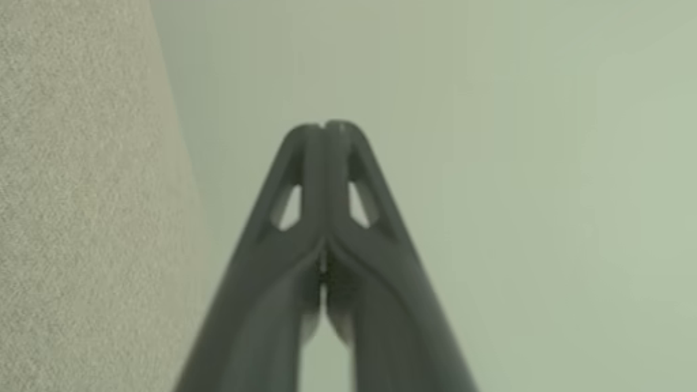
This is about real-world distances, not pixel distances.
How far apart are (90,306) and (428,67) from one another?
594mm

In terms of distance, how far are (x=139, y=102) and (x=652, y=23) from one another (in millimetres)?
638

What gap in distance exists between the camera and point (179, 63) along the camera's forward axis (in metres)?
0.826

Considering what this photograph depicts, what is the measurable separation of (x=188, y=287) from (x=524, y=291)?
28.79 inches

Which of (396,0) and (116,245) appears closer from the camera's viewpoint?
(116,245)

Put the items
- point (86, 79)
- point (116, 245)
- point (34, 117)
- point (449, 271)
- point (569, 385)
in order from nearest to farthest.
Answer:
point (34, 117), point (86, 79), point (116, 245), point (449, 271), point (569, 385)

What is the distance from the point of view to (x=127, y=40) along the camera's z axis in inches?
15.16

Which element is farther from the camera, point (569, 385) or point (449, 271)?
point (569, 385)

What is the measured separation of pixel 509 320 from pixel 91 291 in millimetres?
938

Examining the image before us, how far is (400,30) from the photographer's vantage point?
79.7 cm

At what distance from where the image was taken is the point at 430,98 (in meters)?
0.864

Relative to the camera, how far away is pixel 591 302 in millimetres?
1136

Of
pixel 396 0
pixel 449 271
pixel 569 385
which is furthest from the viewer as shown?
pixel 569 385

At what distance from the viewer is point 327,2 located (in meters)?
0.771

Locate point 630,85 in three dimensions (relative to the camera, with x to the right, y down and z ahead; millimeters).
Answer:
(352, -141, 847)

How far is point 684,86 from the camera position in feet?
2.781

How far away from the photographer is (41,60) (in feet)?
0.901

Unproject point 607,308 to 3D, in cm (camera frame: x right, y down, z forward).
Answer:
(41.9, 17.7, 114.5)

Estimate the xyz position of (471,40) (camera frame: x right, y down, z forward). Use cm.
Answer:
(15.1, -19.1, 80.5)

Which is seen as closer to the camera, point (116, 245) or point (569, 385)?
point (116, 245)

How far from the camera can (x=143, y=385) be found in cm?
40.9

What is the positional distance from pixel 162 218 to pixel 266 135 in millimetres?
462

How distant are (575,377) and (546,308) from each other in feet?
0.683
